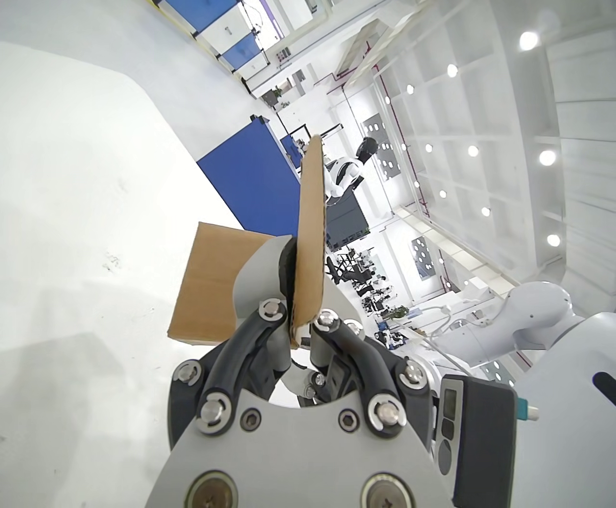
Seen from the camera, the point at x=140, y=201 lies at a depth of 0.4 m.
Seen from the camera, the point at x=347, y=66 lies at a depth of 7.3 m.
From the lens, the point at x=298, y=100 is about 7.1 m away.
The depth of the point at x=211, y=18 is 3.7 m.
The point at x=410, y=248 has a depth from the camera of 7.2 m.
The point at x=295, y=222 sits 1.1 m from the camera.
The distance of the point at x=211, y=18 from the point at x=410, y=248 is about 7.2 m.
